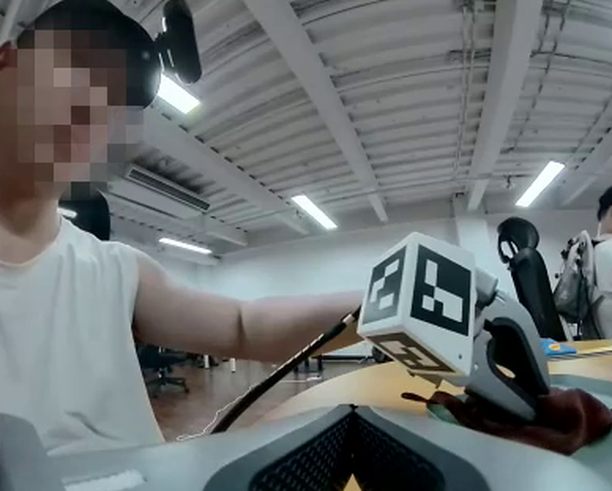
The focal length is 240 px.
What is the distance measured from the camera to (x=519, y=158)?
2.608 m

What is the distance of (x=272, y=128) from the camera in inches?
117.08

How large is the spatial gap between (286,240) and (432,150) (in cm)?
352.2

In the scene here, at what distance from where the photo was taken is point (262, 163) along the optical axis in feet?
11.851

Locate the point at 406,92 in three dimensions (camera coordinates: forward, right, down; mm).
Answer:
(2258, 970, -1677)

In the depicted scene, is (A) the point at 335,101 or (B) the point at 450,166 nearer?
(A) the point at 335,101

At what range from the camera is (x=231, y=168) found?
3.616 m

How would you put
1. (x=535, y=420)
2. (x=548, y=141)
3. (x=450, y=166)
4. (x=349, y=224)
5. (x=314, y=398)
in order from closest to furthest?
1. (x=535, y=420)
2. (x=314, y=398)
3. (x=548, y=141)
4. (x=450, y=166)
5. (x=349, y=224)

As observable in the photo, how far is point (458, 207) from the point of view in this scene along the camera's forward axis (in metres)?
3.865

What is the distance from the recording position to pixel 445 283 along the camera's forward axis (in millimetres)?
134

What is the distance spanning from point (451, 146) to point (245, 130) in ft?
8.847

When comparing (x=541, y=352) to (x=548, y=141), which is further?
(x=548, y=141)

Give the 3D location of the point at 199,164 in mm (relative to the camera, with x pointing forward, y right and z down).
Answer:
(3394, -1515, -1154)

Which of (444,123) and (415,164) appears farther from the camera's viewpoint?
(415,164)

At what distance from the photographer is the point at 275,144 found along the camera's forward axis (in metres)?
3.239

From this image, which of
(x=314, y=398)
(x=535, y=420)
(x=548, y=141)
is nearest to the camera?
(x=535, y=420)

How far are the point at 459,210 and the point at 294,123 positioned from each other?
318.1cm

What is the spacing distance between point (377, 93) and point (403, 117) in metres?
0.462

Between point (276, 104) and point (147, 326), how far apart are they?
112.68 inches

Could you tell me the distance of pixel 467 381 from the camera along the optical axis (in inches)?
5.12

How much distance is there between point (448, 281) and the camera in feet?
0.443

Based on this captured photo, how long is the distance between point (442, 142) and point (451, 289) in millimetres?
3497

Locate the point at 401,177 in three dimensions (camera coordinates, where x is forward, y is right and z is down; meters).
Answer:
(3.698, 1.506, -1.155)
